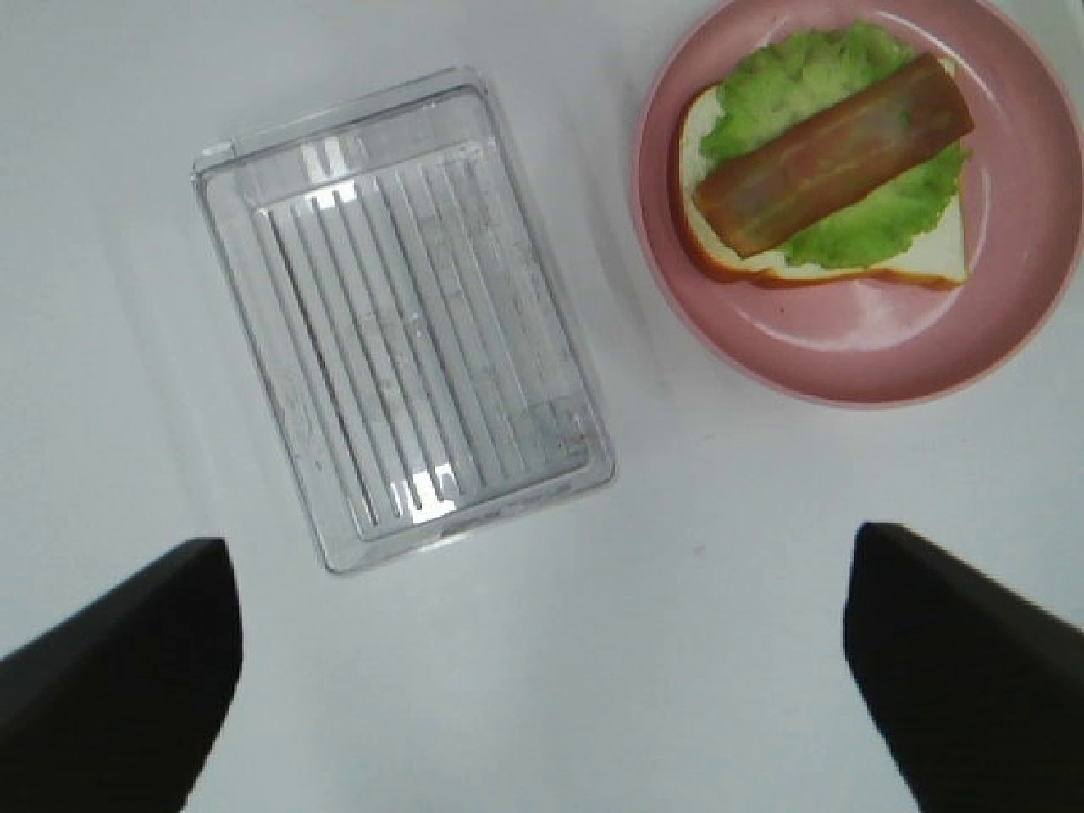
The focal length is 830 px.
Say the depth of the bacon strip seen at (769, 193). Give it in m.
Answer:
0.378m
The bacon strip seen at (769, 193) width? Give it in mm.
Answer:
44mm
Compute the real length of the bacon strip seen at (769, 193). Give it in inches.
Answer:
4.9in
